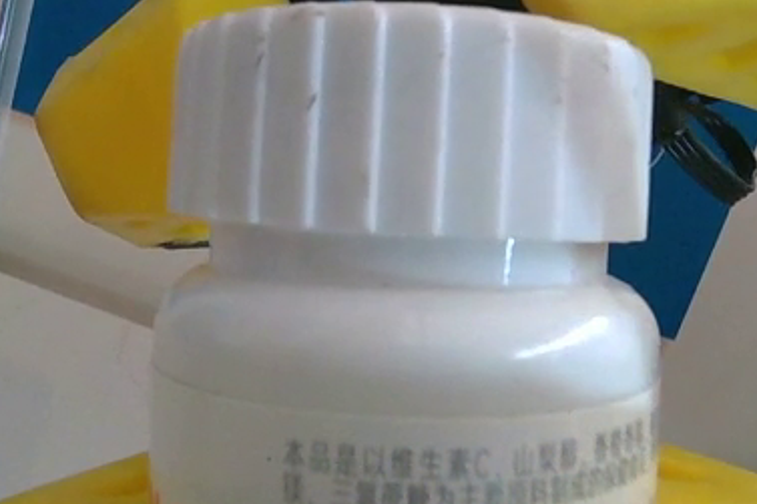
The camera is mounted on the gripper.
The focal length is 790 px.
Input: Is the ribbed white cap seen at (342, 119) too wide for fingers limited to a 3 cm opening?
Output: no
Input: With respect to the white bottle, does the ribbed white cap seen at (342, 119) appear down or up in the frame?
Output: up
